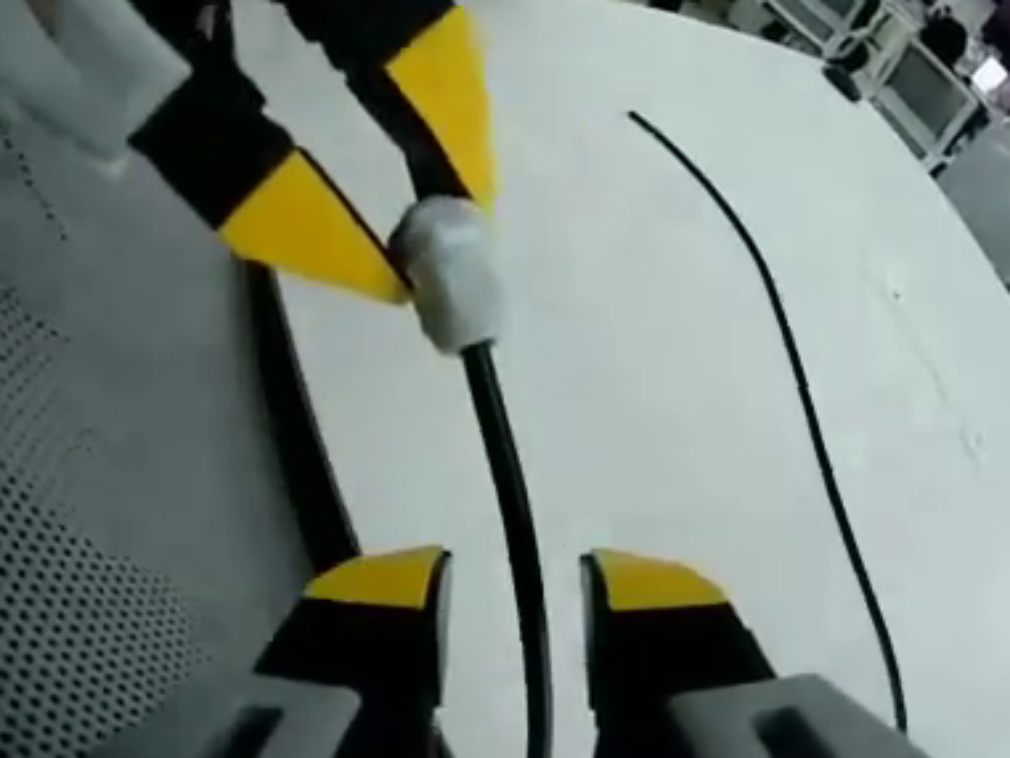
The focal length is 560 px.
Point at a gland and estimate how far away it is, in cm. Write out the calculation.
Position in the image: (451, 276)
Endpoints: (428, 200), (483, 343)
Size in pixels = √((483 − 428)² + (343 − 200)²) = 153 px
Physical size ≈ 3.1 cm
Distance from the camera = focal length × physical size / size in pixels = 560 × 3.1 / 153 = 11.3 cm
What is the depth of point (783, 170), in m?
0.56
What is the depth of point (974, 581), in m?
0.34
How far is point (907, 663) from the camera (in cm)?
26.9
